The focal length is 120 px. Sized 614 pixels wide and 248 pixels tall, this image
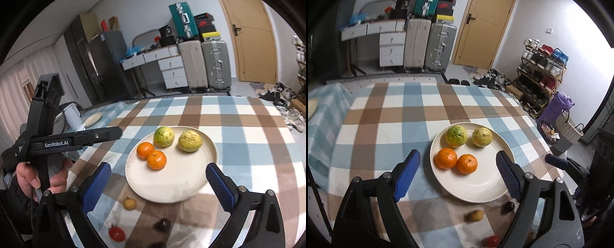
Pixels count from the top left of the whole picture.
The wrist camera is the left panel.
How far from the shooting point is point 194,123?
0.362 metres

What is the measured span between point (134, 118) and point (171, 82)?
61.75 inches

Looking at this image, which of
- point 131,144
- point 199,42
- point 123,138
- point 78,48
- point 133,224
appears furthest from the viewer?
point 78,48

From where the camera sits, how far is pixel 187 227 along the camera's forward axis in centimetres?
14.5

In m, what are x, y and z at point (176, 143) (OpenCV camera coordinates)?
(0.048, 0.030, 0.307)

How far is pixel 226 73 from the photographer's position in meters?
1.362

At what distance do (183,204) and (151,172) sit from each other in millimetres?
104

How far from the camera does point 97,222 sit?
0.582 feet

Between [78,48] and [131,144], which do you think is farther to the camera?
[78,48]

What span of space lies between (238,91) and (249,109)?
5.424ft

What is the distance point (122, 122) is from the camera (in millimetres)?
510

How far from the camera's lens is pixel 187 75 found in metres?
1.636

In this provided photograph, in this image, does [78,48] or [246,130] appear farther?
[78,48]

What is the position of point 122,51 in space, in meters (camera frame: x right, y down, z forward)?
(-0.744, -1.680, 1.955)

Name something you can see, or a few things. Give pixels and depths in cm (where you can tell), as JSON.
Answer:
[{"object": "dark fruit", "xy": [163, 224], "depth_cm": 14.6}, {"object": "red tomato", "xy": [117, 233]}, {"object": "small brown fruit", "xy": [129, 204], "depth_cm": 19.0}]

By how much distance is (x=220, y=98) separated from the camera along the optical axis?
0.438m

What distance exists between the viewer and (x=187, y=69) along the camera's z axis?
1.563 meters

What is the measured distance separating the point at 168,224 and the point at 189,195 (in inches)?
2.43
